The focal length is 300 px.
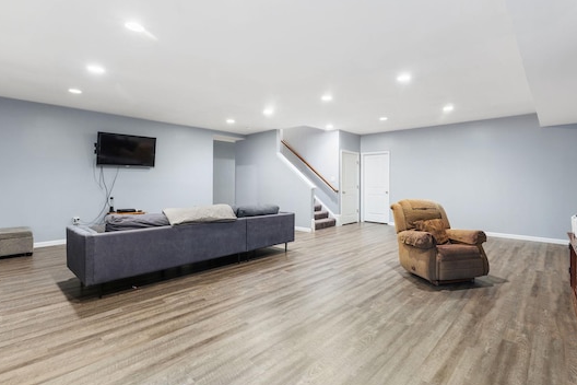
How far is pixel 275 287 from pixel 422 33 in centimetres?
294

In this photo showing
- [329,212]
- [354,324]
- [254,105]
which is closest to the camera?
[354,324]

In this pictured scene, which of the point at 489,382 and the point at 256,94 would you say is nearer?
the point at 489,382

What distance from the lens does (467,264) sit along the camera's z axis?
3246 mm

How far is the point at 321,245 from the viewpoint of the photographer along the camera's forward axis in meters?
5.46

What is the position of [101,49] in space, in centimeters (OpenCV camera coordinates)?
(-194, -149, 314)

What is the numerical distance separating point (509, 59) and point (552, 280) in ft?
8.58

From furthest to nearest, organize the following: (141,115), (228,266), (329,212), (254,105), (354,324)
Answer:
(329,212)
(141,115)
(254,105)
(228,266)
(354,324)

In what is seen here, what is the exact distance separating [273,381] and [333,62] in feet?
9.96

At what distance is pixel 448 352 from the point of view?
2.03 m

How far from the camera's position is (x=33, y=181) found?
5.43 m

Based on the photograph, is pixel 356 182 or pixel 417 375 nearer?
pixel 417 375

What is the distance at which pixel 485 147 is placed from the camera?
605 cm

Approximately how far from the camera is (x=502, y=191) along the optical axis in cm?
590

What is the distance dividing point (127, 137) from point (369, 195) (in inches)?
239

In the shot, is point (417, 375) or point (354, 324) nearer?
point (417, 375)

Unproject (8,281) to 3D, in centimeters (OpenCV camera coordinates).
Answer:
(-322, 101, 369)

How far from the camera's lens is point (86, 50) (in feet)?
10.4

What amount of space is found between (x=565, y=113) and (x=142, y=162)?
7763 mm

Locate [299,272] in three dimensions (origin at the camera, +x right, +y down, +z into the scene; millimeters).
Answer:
(163, 1024, 3860)

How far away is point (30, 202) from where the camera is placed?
5405 mm

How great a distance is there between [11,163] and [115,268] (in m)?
3.74

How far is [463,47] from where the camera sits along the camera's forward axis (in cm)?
276
